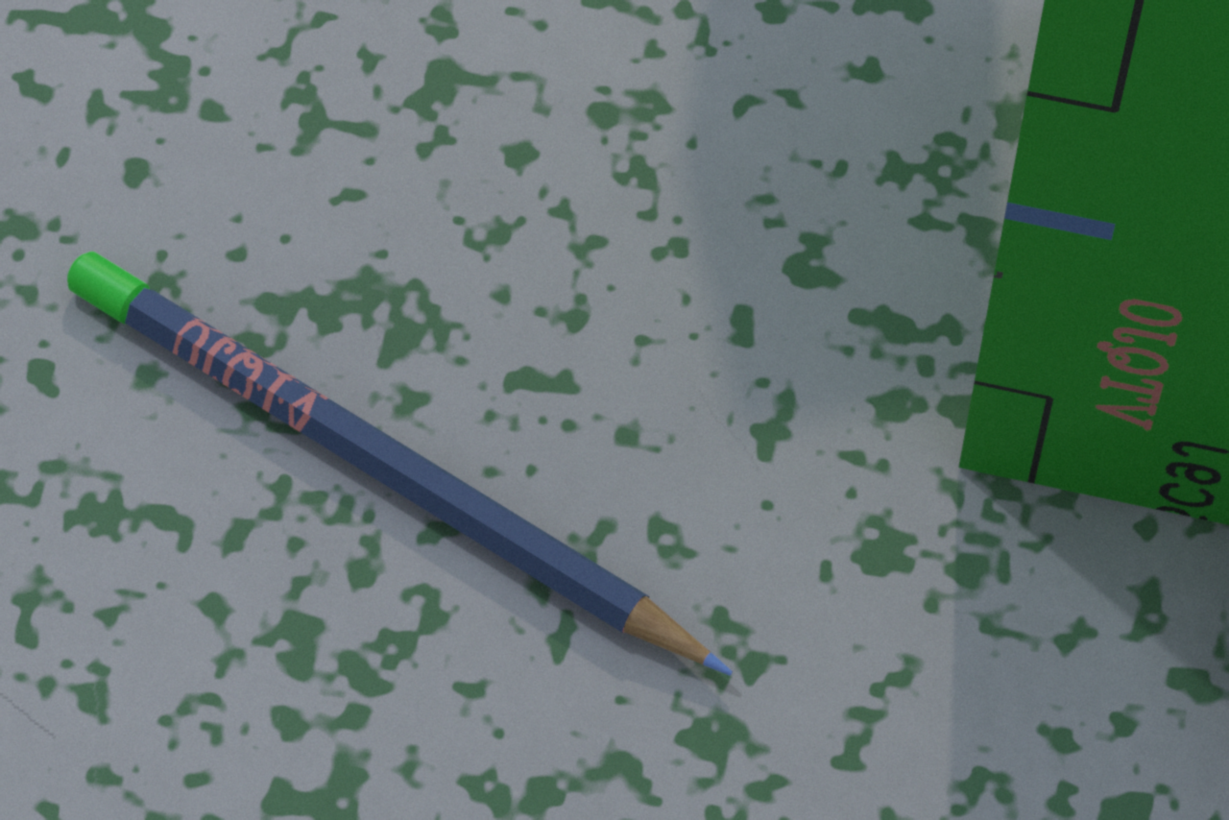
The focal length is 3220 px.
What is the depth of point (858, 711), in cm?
51.2
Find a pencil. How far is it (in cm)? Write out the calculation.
Position in the image: (382, 457)
Edge pixels: (72, 265), (730, 674)
Apparent size = √((730 - 72)² + (674 - 265)²) = 775 px
True size ≈ 13.3 cm
Depth = focal length · true size / apparent size = 3220 · 13.3 / 775 = 55.3 cm
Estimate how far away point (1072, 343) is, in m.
0.493
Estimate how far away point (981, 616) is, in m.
0.520
